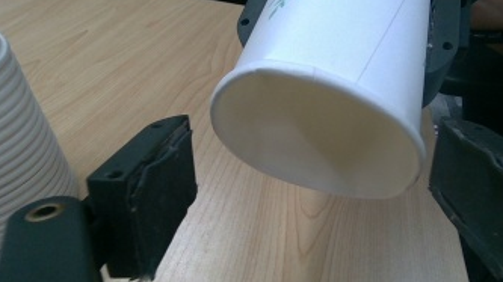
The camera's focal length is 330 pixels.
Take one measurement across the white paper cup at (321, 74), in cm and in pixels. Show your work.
True size ≈ 4.8 cm
Endpoints: (233, 70), (421, 80)
Size in pixels = √((421 − 233)² + (80 − 70)²) = 188 px
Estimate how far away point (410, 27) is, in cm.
8.8
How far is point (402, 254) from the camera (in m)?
0.20
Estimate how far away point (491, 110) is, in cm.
34.4
